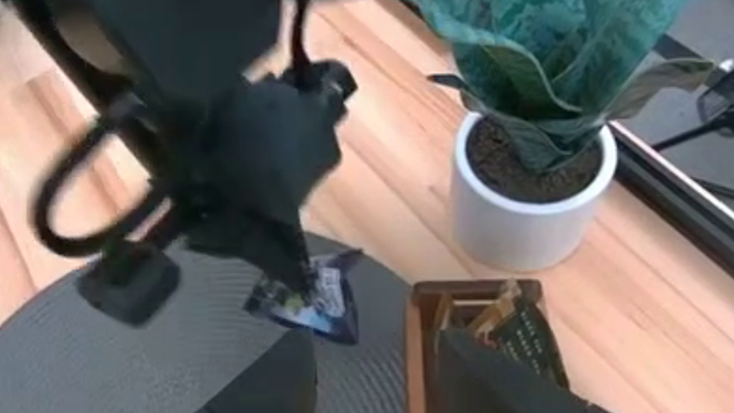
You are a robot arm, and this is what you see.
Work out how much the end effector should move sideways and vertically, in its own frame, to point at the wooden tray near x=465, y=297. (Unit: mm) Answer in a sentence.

The alignment correction needed for the wooden tray near x=465, y=297 in the gripper frame is 67 mm to the right and 86 mm down.

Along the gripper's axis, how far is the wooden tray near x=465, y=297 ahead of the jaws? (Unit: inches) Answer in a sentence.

Along the tool axis, the wooden tray near x=465, y=297 sits beyond the tool tip by 8.3 in.

